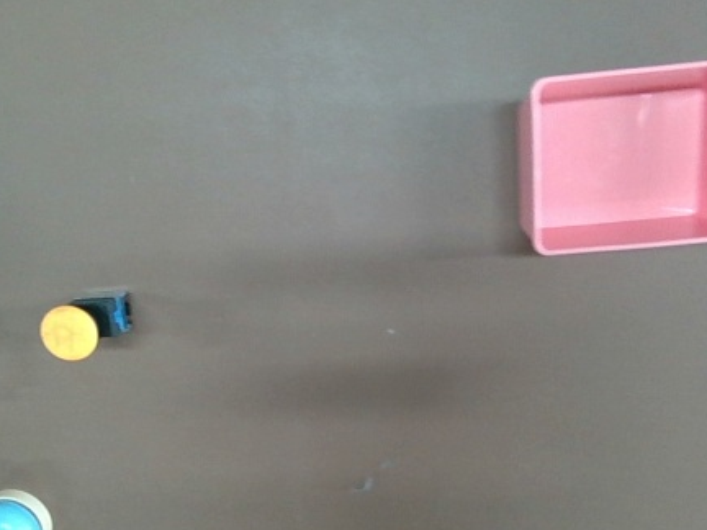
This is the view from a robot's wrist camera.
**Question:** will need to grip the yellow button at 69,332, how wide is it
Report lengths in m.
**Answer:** 0.038 m.

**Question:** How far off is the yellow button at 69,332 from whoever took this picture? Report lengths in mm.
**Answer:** 434 mm.

